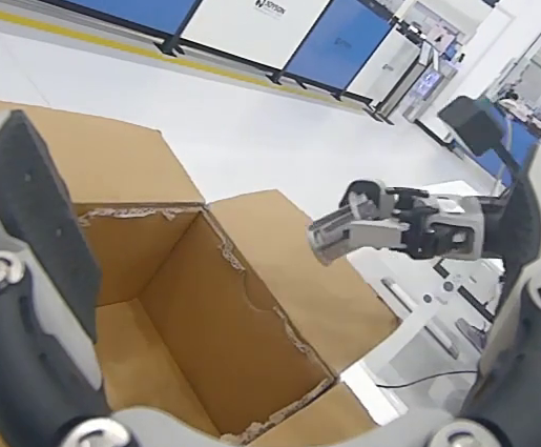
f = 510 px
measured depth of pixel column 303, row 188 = 311 centimetres.
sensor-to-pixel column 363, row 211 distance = 45 centimetres.
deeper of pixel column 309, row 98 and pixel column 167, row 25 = Pixel column 309, row 98.
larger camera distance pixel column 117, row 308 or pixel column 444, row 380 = Pixel column 444, row 380.
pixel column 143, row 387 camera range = 57 centimetres.
